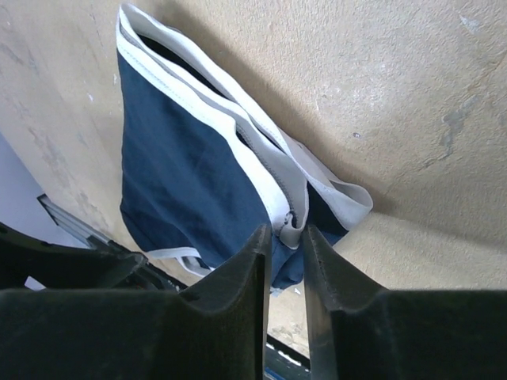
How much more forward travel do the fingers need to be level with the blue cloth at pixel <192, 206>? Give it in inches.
approx. 2.0 inches
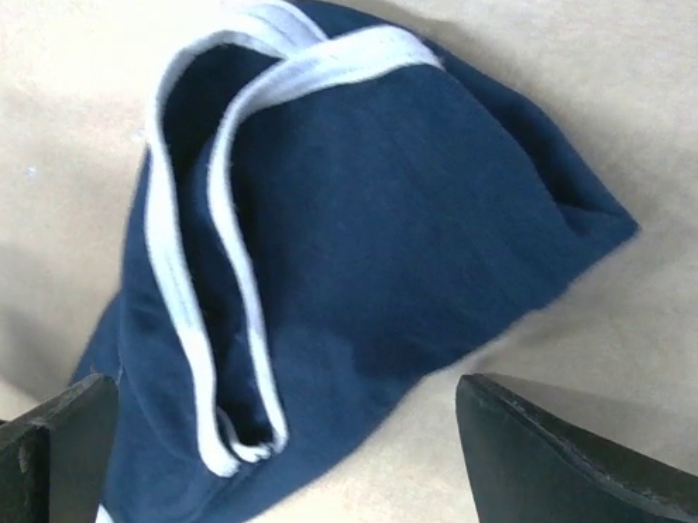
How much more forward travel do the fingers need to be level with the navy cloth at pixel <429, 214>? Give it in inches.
approx. 0.4 inches
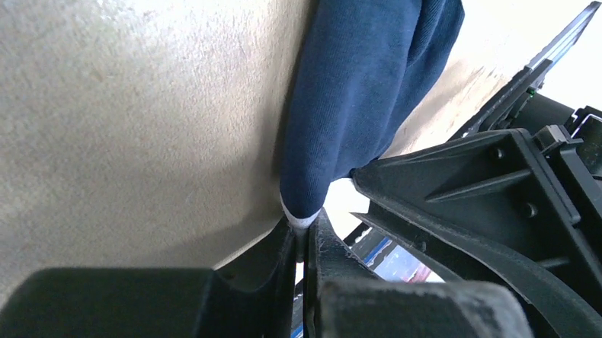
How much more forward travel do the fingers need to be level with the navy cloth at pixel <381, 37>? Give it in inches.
approx. 0.8 inches
